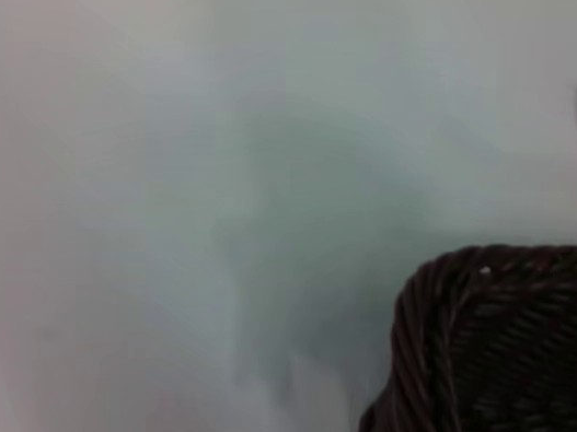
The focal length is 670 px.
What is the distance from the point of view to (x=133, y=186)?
29.7 centimetres

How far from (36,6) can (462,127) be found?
8.92 inches

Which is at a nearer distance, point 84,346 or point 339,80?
point 84,346

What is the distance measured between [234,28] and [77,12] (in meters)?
0.08

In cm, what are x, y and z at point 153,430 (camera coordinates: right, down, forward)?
(-5.1, 8.2, 25.3)

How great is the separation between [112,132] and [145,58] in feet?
0.16

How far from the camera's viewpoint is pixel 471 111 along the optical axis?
37.2 centimetres

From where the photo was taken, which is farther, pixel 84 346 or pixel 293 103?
pixel 293 103

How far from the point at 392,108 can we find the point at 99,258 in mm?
174

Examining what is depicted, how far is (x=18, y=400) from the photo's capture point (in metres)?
0.24

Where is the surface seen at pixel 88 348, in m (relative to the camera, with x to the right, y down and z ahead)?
(-0.078, 0.052, 0.260)

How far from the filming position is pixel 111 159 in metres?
0.30

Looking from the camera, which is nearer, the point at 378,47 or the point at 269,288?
the point at 269,288

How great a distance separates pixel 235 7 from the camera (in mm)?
368

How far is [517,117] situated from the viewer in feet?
1.24

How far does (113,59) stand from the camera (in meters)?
0.33

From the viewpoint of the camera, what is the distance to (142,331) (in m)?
0.27

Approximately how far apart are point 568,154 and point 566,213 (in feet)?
0.13

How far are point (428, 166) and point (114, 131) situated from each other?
157mm

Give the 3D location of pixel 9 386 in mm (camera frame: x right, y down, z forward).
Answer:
(-103, 63, 246)

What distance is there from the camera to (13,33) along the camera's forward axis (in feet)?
1.05
